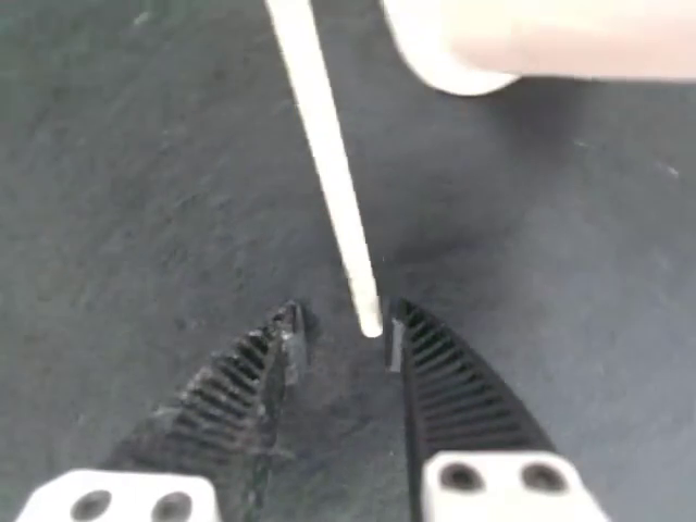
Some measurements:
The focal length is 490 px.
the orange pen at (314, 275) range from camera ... No orange pen in this image
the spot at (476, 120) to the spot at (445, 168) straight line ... 14 mm
